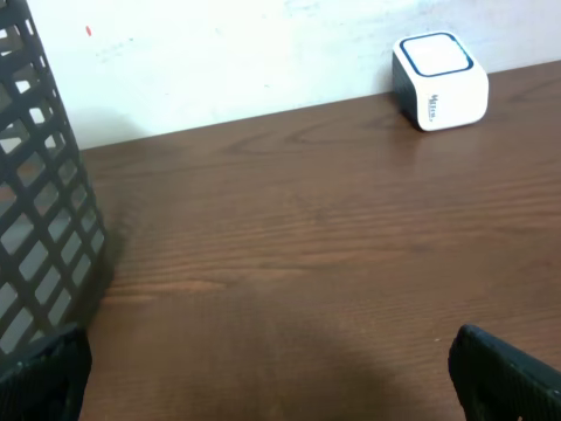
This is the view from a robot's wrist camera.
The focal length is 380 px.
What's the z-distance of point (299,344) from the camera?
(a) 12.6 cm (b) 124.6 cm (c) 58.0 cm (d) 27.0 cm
d
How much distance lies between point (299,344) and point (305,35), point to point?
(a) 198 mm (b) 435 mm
b
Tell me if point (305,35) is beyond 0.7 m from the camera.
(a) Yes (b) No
b
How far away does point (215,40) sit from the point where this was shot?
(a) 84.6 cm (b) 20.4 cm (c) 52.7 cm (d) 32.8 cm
c
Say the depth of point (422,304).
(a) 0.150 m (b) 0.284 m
b
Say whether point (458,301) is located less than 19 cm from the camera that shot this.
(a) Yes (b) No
b
